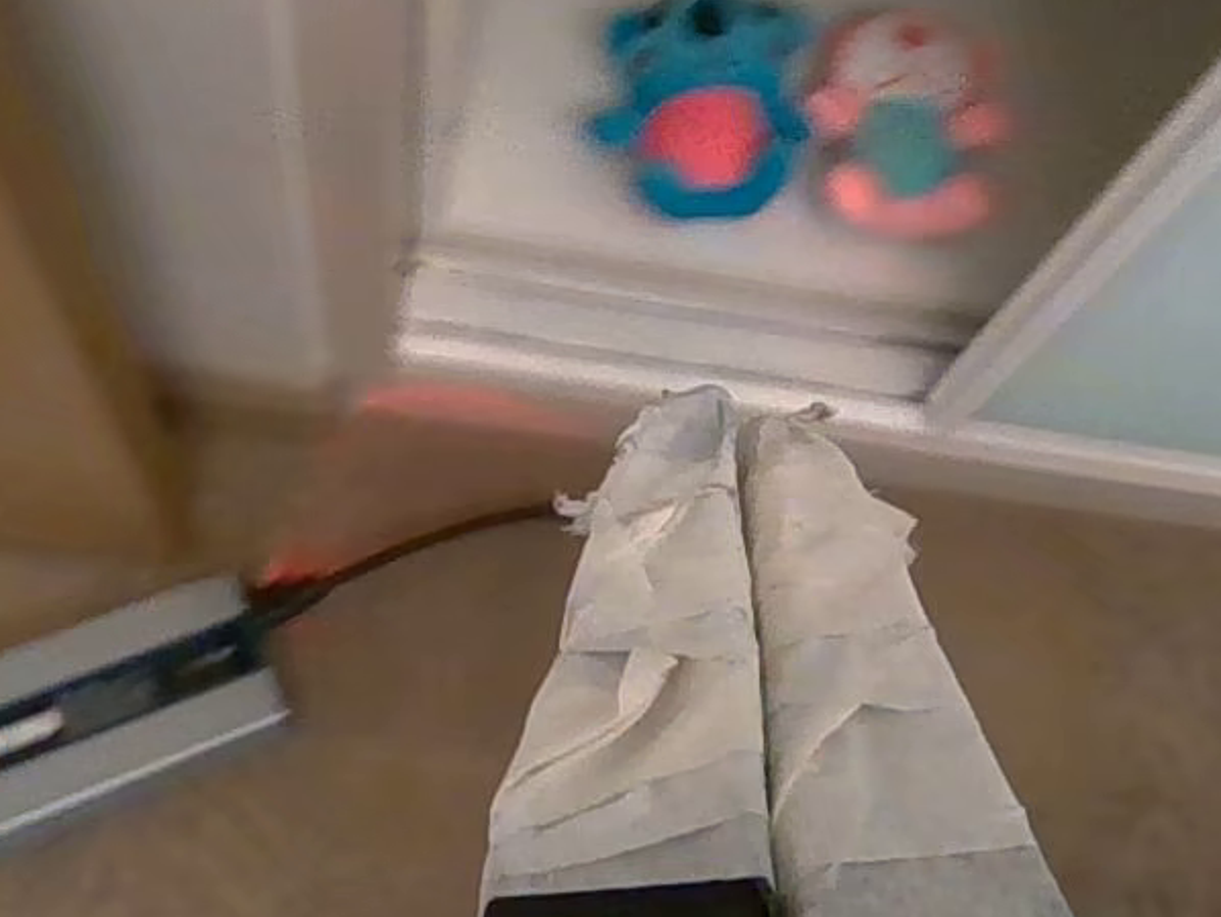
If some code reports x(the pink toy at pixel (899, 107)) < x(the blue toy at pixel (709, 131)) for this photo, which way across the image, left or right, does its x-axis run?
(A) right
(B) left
(B) left
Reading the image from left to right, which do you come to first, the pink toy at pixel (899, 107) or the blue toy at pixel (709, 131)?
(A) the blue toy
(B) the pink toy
(A) the blue toy
